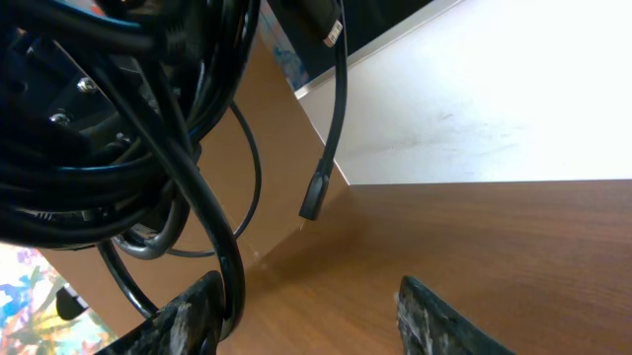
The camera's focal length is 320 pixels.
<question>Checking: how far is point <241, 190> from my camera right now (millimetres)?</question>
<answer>1020 mm from the camera.</answer>
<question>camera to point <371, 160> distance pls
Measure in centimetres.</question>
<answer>Somewhere near 100 cm.</answer>
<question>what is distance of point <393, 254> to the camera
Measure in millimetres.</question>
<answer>Maybe 659 mm.</answer>
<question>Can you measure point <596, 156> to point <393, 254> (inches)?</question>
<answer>It's about 15 in.</answer>
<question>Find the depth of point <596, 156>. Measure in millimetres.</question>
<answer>About 511 mm.</answer>
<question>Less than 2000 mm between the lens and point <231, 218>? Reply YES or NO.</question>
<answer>YES</answer>
